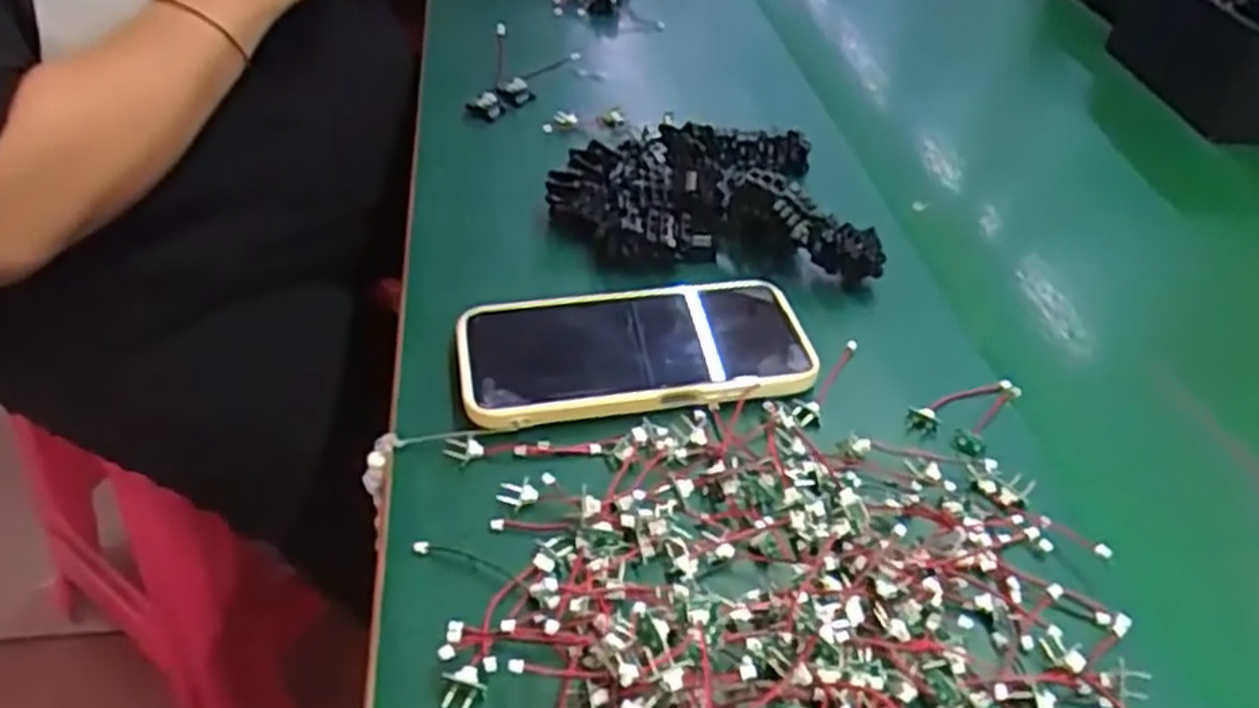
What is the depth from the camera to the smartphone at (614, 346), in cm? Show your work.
Edges: (457, 375), (809, 336)
Actual size across the view ≈ 17.3 cm
Size in pixels = √((809 - 457)² + (375 - 336)²) = 354 px
Focal length ≈ 920 px
Distance from the camera = focal length × actual size / size in pixels = 920 × 17.3 / 354 = 45.0 cm
